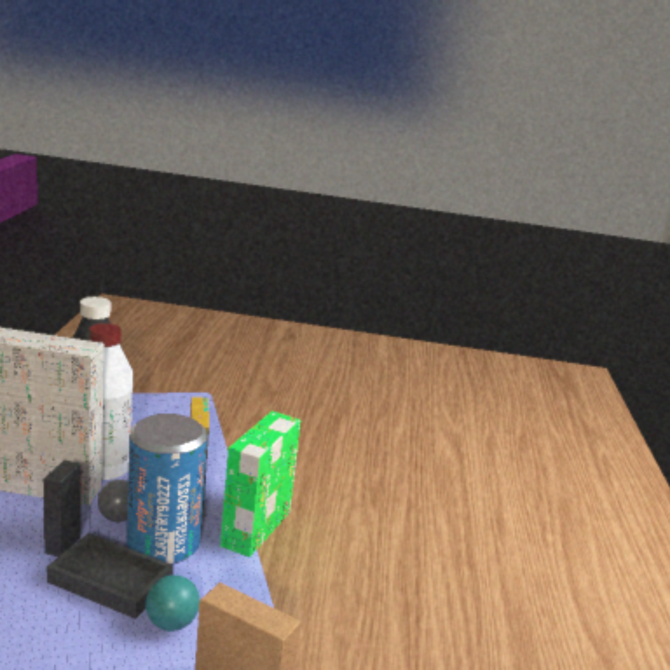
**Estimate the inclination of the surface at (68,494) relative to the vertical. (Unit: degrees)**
approximately 0 deg

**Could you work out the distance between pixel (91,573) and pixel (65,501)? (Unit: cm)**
approximately 7 cm

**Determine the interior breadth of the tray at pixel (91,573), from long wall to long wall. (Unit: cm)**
approximately 5 cm

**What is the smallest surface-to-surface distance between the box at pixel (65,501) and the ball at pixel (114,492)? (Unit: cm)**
approximately 2 cm

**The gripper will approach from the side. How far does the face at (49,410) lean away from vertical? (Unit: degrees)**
approximately 0 deg

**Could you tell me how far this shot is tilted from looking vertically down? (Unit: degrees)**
approximately 68 deg

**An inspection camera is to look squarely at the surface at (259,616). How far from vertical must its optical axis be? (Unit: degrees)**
approximately 1 deg

